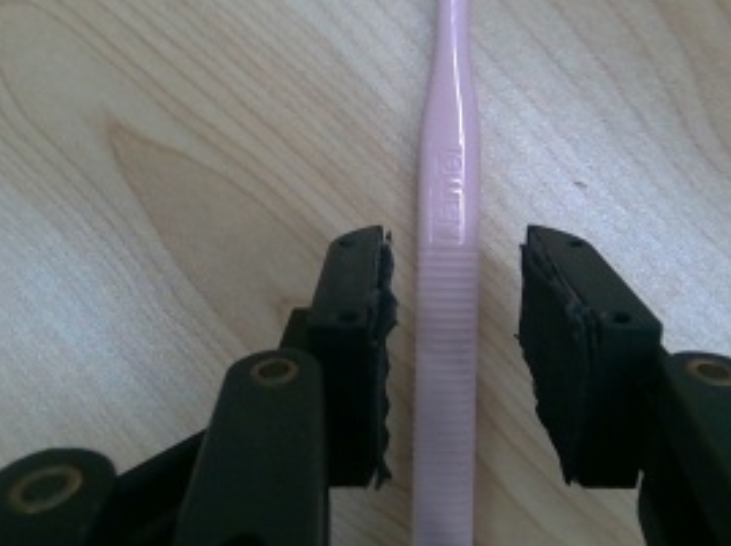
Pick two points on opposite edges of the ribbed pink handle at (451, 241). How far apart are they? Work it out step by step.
Physical size ≈ 1.3 cm
Opposite edges: (418, 241), (475, 242)
Apparent size = sqrt((475 - 418)^2 + (242 - 241)^2) = 57 px
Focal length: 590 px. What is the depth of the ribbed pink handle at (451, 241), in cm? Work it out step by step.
Distance = focal length * physical size / apparent size = 590 * 1.3 / 57 = 13.5 cm
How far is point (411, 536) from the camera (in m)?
0.13
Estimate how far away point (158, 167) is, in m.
0.14
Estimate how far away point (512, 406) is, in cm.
13.0
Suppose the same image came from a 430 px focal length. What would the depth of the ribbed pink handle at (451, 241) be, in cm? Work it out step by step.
Distance = focal length * physical size / apparent size = 430 * 1.3 / 57 = 9.8 cm
